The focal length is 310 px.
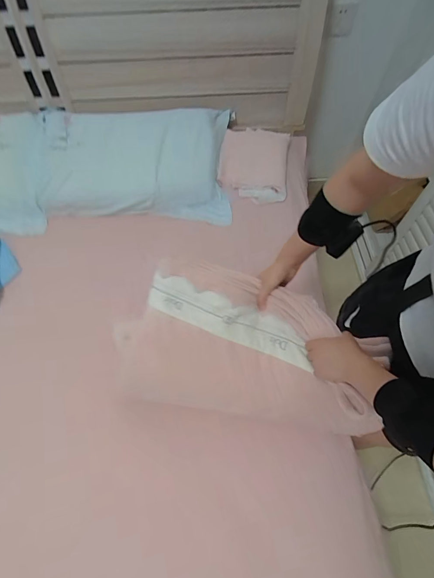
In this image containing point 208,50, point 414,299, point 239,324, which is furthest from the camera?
point 208,50

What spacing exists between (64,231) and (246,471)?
3.059 ft

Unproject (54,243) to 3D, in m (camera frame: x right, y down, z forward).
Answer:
(-0.548, -0.153, 1.051)

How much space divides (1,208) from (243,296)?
0.949 meters

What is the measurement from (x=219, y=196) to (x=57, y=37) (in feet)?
2.382

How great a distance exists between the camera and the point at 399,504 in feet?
3.501

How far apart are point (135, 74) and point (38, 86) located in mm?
340

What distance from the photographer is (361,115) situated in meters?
1.271

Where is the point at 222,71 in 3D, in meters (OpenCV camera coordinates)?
(0.019, -0.743, 1.074)

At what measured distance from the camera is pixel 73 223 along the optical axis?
1.070 meters

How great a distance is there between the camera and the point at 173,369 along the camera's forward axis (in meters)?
0.638

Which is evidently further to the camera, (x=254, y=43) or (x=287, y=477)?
(x=254, y=43)

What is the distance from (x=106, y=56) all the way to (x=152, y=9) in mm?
202

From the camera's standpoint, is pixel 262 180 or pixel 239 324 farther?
pixel 262 180

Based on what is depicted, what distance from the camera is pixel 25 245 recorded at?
1018 millimetres

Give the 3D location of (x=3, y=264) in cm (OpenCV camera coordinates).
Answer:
(-67.0, -7.8, 97.6)

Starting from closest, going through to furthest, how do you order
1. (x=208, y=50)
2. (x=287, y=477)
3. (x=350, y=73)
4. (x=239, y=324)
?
(x=239, y=324) < (x=287, y=477) < (x=208, y=50) < (x=350, y=73)

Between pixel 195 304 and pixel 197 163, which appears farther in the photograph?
pixel 197 163

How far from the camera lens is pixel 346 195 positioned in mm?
455

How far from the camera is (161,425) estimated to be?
0.850 meters

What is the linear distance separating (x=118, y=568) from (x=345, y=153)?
1.566 meters

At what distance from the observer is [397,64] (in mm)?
1188

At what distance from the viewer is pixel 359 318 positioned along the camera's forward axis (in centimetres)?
65.0
